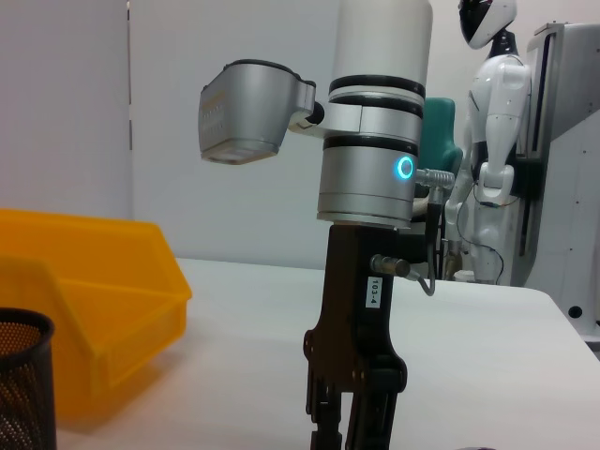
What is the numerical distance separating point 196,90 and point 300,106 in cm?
53.8

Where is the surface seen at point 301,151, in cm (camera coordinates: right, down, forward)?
(1.1, -10.6, 79.1)

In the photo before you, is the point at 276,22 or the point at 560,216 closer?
the point at 276,22

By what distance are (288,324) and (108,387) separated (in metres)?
0.241

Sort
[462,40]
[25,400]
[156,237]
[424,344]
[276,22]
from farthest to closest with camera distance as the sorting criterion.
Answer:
[462,40], [276,22], [424,344], [156,237], [25,400]

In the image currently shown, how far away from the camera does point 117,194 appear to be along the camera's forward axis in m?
0.807

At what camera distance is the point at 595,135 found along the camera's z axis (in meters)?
1.777

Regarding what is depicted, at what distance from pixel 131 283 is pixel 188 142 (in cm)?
35.7

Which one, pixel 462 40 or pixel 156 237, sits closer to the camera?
pixel 156 237

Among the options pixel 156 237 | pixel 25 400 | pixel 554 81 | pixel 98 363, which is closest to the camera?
pixel 25 400

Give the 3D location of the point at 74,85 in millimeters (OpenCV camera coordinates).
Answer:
(-260, -169, 686)

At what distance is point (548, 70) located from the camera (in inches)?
71.72

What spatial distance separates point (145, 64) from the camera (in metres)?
0.801

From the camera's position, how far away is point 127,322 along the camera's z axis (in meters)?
0.504

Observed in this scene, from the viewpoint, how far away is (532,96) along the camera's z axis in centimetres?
186.5

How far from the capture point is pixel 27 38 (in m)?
0.597

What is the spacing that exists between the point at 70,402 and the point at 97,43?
49.5 centimetres

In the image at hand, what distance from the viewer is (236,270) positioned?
31.30 inches

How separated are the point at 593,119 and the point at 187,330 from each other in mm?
1638

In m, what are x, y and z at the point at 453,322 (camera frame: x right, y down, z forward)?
(0.175, 0.105, 0.627)

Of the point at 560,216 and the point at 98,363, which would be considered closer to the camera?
the point at 98,363

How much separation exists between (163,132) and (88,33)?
166mm

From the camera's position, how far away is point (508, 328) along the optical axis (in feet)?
2.028
